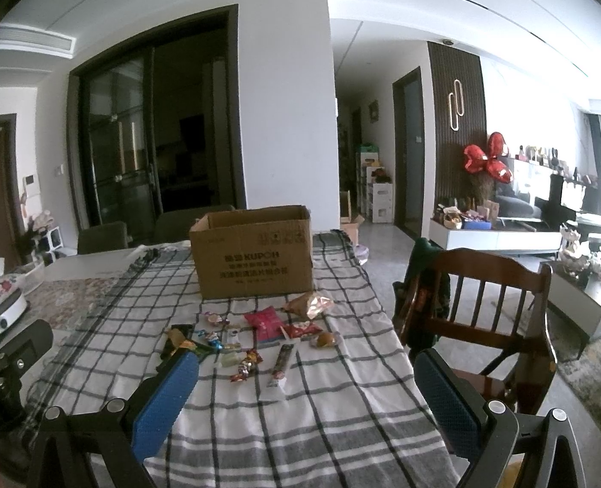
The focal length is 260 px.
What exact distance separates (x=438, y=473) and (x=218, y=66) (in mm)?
2182

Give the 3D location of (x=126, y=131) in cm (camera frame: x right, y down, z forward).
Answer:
(-132.1, -89.9, 157.1)

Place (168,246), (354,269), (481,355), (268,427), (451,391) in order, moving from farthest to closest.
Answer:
(481,355) → (168,246) → (354,269) → (268,427) → (451,391)

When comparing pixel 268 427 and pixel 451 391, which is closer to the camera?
pixel 451 391

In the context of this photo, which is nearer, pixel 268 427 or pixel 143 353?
pixel 268 427

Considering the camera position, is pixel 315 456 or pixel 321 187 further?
pixel 321 187

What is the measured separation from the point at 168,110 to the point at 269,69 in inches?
31.18

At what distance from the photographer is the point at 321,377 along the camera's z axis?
12.03 inches

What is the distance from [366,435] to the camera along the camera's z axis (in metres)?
0.216

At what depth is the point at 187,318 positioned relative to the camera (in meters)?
0.445

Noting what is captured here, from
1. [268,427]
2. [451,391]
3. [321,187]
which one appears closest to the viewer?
[451,391]

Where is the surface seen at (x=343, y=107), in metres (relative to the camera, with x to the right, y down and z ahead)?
(0.772, -2.540, 4.378)

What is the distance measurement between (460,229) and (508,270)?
1900mm

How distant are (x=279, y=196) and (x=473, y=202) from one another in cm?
202.6

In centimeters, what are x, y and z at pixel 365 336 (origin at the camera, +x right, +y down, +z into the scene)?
(9.9, 14.1, 37.8)

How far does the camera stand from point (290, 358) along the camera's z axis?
0.327 meters

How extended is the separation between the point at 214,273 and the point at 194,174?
152.3cm

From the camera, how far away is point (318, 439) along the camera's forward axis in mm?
218

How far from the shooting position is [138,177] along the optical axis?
169.4 centimetres

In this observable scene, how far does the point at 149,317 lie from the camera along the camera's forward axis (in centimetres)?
45.1

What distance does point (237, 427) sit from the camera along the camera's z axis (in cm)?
23.2

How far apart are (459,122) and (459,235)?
117.3cm

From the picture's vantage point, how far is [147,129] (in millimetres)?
1576
